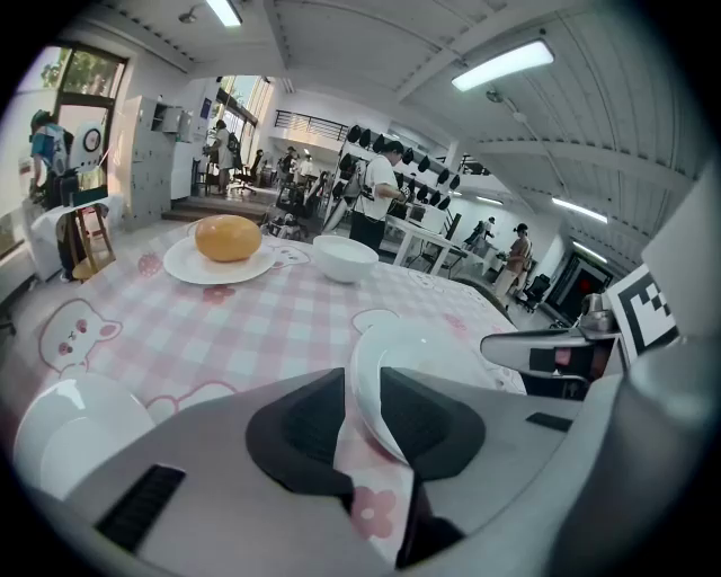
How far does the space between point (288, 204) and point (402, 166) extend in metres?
1.901

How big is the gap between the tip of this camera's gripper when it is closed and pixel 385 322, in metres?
0.091

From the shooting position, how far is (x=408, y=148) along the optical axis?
212.5 centimetres

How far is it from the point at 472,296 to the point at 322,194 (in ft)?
9.686

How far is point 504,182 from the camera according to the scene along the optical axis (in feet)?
10.047

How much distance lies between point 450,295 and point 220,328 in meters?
0.396

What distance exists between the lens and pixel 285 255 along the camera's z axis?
0.276 meters

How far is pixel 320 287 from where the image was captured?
0.230 m

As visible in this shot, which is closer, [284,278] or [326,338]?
[326,338]

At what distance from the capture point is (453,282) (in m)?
0.446

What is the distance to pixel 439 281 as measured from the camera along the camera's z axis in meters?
0.410

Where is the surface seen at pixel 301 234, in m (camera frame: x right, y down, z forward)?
(-0.923, -0.825, 2.543)

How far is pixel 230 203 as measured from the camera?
8.048ft

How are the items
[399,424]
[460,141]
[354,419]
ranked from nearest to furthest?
[399,424]
[354,419]
[460,141]

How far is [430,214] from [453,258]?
1269 millimetres

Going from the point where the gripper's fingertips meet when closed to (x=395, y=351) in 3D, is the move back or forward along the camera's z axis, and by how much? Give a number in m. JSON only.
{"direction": "forward", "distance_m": 0.056}

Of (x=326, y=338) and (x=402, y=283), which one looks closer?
(x=326, y=338)

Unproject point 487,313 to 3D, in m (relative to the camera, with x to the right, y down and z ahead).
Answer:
(0.293, 0.061, 0.338)

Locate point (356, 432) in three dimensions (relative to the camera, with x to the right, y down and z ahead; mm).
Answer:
(-2, 99, 96)

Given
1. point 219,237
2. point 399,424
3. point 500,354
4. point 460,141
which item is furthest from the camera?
point 460,141

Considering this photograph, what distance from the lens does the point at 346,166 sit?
7.103ft

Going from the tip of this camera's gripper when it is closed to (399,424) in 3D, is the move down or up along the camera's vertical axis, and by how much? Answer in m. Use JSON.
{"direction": "down", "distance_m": 0.020}

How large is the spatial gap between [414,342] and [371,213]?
163.4 cm

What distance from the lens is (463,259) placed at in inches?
110.18

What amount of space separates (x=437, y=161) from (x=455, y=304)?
10.233ft

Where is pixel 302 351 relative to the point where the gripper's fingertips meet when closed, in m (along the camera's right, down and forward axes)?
(-0.058, 0.002, 0.030)

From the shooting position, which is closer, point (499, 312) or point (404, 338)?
point (404, 338)
